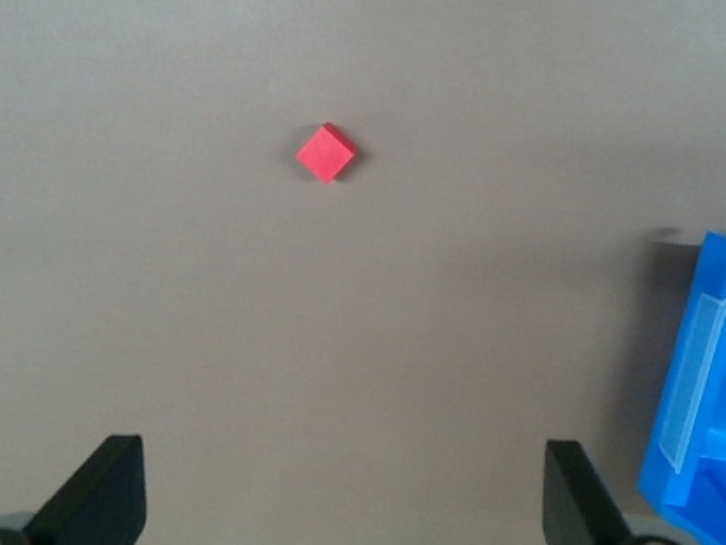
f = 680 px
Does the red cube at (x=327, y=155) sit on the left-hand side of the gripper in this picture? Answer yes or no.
Yes
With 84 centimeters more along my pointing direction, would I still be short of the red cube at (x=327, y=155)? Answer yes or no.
No
